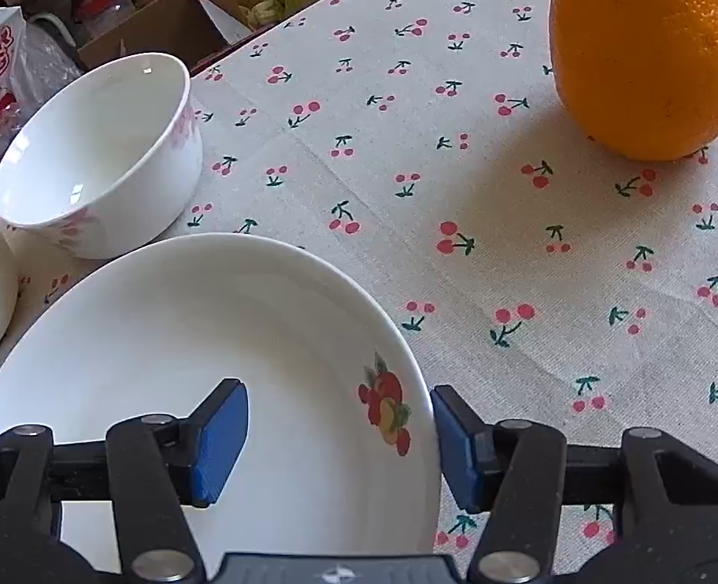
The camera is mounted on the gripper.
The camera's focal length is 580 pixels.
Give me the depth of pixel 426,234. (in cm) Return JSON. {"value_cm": 22.3}
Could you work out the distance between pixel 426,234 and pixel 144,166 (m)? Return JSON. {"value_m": 0.113}
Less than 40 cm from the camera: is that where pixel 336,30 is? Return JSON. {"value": true}
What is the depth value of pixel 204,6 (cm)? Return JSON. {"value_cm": 85.1}
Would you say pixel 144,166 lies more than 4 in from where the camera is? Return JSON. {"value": true}
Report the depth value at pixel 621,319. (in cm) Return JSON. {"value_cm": 18.2}
